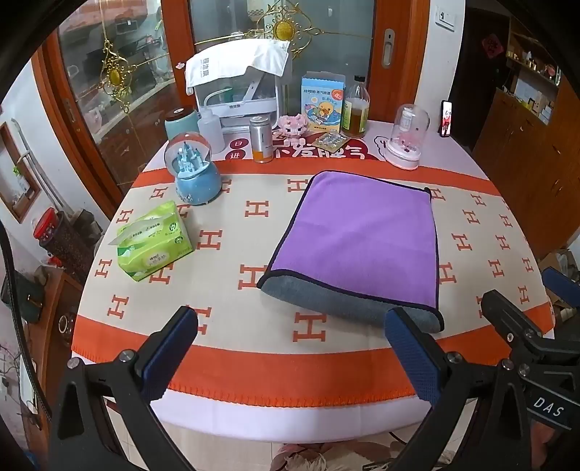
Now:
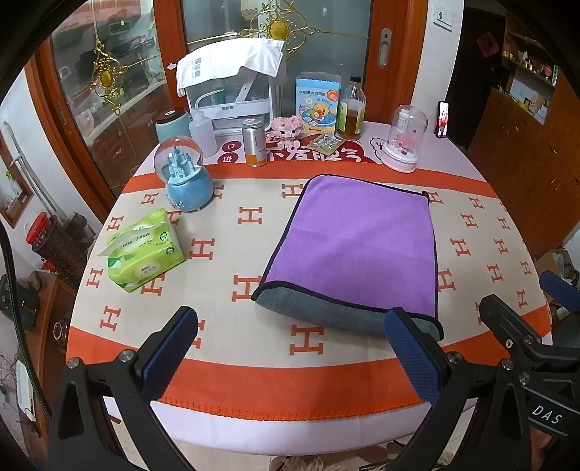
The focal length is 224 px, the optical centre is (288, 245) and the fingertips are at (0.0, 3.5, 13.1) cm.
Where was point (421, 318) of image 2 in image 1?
[421, 308]
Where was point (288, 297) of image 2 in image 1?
[292, 285]
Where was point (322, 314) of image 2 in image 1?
[325, 302]
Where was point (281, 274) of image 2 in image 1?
[285, 263]
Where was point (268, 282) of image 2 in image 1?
[273, 271]
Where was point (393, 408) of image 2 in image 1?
[394, 397]
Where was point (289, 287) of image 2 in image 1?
[293, 275]
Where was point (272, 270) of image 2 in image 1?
[277, 260]
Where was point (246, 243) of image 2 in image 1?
[252, 234]
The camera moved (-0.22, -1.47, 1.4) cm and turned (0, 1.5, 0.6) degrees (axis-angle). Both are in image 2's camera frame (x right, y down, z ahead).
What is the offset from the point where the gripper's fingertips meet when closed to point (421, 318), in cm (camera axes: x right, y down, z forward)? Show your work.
Match in image 1: (421, 308)
Lens distortion: too large to triangulate
Estimated depth ~ 28.4 cm
Right of the camera ~ 20.2 cm
Down from the camera ~ 11.1 cm
From the fingertips = (right, down, depth) - fingertips = (20.2, 11.1, 28.4) - (0.0, 3.5, 13.1) = (20.2, 7.6, 15.3) cm
Between the fingers? no
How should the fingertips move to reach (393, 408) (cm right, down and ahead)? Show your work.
Match in image 1: (394, 397)
Lens distortion: too large to triangulate
Estimated depth ~ 22.5 cm
Right of the camera ~ 14.8 cm
Down from the camera ~ 22.8 cm
From the fingertips = (right, down, depth) - fingertips = (14.8, 22.8, 22.5) - (0.0, 3.5, 13.1) = (14.8, 19.3, 9.4) cm
Between the fingers? no
